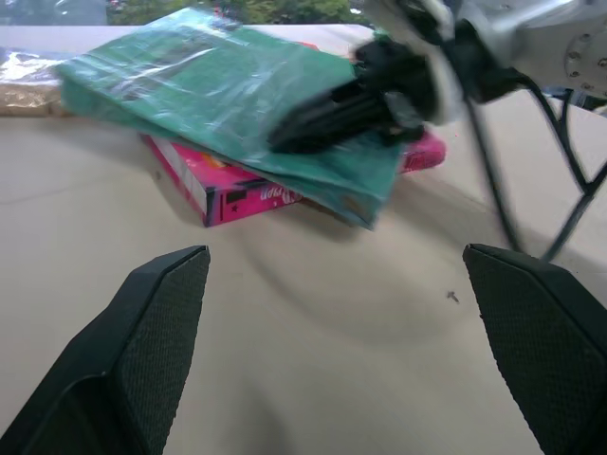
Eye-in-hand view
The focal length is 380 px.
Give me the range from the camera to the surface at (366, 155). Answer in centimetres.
about 25.4 centimetres
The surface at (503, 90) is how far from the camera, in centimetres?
about 23.4 centimetres
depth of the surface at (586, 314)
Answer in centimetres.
about 6.3 centimetres
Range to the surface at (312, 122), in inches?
about 9.4 inches
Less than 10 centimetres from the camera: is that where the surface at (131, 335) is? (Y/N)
Y
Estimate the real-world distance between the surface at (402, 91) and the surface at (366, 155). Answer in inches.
about 1.9 inches
